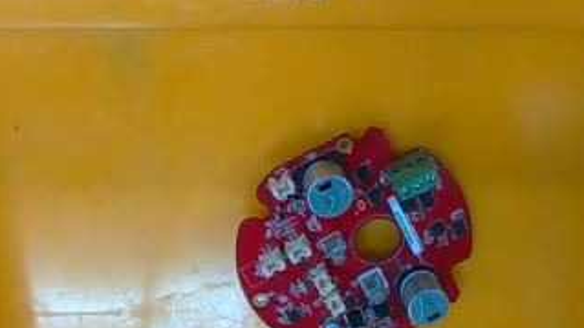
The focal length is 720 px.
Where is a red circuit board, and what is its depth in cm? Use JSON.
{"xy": [295, 272], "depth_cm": 27.2}
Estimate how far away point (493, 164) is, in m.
0.28
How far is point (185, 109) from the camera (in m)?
0.26
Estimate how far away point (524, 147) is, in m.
0.28
